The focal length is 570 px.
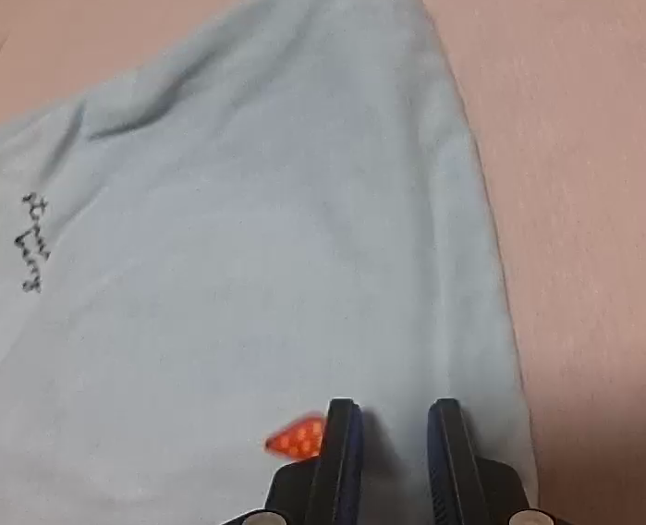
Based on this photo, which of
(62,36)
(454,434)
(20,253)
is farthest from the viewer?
(62,36)

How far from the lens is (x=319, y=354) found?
0.405 feet

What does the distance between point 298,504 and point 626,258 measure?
83 mm

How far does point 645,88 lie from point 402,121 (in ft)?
0.22

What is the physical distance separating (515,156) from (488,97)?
2.2cm

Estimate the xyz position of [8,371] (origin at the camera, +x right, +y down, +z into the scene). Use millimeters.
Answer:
(-105, 35, 165)

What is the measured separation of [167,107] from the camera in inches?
7.20

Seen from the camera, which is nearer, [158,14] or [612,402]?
[612,402]

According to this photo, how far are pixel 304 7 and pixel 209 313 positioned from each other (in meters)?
0.11

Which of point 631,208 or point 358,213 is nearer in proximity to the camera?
point 631,208

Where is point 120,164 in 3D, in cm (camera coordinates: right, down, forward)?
(-6.9, -3.3, 18.1)

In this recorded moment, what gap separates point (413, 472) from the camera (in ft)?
0.34

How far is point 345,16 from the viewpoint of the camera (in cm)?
16.9

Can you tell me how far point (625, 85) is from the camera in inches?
5.08

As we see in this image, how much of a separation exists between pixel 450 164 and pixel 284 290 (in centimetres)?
5.0

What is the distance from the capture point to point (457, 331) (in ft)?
0.37

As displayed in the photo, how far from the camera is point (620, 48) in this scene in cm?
13.5

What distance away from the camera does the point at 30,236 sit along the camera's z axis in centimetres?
18.8

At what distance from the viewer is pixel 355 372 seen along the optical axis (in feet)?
0.39

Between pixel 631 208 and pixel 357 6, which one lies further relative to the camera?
pixel 357 6

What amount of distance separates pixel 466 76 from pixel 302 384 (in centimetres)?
9.5

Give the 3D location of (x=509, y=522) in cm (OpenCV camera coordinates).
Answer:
(2.5, 3.6, 7.0)

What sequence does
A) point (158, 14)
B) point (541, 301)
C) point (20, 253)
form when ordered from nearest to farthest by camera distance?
point (541, 301) < point (20, 253) < point (158, 14)
